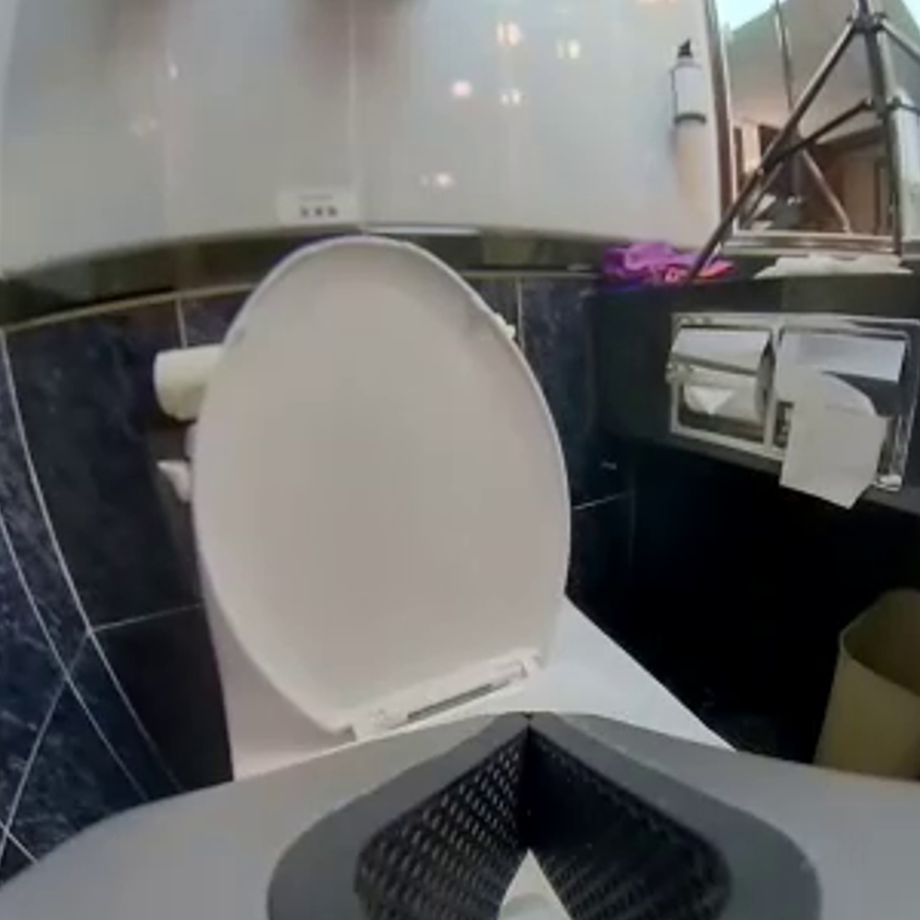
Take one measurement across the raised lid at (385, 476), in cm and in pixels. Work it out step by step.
Physical size: about 34.9 cm
Endpoints: (198, 531), (554, 427)
Apparent size = sqrt((554 - 198)^2 + (531 - 427)^2) = 371 px
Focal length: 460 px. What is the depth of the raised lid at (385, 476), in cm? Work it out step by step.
Distance = focal length * physical size / apparent size = 460 * 34.9 / 371 = 43.3 cm
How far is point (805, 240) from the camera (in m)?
0.784
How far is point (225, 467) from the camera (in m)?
0.347
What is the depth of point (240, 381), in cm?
35.1
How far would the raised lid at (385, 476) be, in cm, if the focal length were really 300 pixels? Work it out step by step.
Distance = focal length * physical size / apparent size = 300 * 34.9 / 371 = 28.2 cm
